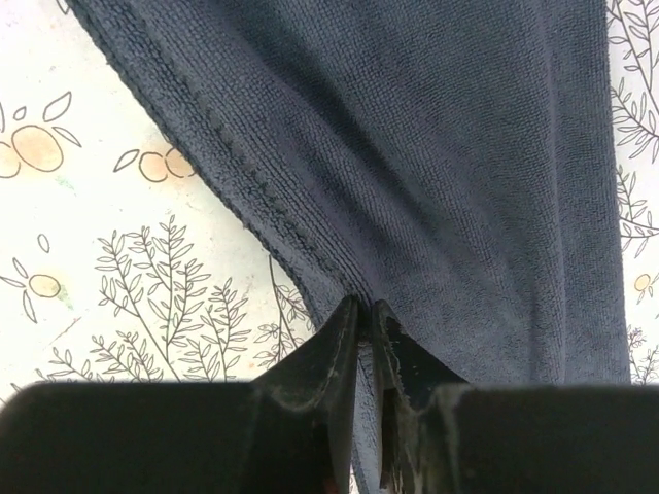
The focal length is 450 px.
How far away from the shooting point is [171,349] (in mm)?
163

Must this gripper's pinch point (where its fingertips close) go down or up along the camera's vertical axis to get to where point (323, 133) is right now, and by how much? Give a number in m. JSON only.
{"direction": "up", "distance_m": 0.054}

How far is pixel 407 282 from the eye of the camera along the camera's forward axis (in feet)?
0.528

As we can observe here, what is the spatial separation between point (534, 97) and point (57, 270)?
0.159 metres

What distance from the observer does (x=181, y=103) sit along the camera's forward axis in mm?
125

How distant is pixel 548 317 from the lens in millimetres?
175

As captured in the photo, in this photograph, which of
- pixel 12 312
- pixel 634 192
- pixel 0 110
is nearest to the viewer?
pixel 0 110

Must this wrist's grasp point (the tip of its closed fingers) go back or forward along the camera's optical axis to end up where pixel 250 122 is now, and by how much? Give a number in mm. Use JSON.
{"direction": "back", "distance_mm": 19}

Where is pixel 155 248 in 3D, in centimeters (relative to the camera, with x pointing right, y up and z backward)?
(-5.5, -0.1, -14.6)

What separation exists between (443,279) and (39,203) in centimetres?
13.1

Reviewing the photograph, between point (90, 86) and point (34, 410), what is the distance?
0.370 ft

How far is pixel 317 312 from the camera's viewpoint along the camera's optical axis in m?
0.162

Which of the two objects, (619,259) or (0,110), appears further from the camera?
(619,259)

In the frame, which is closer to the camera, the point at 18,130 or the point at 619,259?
the point at 18,130

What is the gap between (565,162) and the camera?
0.155 m

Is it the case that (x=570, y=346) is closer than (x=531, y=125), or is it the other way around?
(x=531, y=125)

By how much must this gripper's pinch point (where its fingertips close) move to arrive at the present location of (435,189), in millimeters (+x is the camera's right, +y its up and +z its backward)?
(24, 38, 0)

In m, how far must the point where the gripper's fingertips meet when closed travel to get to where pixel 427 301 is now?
0.031

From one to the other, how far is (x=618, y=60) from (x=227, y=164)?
0.136 metres

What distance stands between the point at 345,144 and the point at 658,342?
0.192 metres

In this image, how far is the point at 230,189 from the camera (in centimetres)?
13.7

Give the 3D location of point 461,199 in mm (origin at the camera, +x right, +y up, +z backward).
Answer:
(46, 17, -151)

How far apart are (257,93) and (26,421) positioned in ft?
0.359

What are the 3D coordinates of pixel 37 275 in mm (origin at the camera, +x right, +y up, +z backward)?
(-89, -9, -143)

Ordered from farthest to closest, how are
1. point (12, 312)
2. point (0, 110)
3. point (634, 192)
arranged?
point (634, 192) > point (12, 312) > point (0, 110)

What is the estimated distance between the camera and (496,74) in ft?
0.442

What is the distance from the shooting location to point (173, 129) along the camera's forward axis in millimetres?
129
